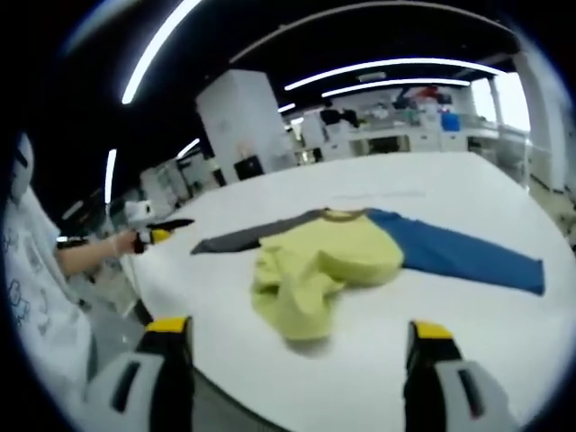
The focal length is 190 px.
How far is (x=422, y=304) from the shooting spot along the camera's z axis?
0.203 m

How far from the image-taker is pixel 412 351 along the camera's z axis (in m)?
0.069

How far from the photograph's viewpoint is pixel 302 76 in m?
3.698

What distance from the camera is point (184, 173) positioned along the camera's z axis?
16.805ft

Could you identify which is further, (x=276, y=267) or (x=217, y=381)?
(x=276, y=267)

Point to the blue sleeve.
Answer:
(468, 256)

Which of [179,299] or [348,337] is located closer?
[348,337]

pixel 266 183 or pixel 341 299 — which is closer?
pixel 341 299

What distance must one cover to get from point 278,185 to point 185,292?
73.4cm

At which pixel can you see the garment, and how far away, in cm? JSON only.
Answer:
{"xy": [352, 261], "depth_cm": 26.5}

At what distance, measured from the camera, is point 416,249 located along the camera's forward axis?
29.0cm

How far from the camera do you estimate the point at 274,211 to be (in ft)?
2.164

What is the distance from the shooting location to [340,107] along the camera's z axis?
5.174 metres

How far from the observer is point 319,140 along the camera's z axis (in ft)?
7.831

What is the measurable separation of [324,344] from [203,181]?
589.8cm

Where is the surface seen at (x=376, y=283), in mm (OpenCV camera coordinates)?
(125, 80, 267)

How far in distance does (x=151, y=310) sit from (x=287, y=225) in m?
0.458

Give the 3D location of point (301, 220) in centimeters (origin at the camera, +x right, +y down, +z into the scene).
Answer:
(1.3, -3.5, 53.0)

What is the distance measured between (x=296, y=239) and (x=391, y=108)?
6.590 meters
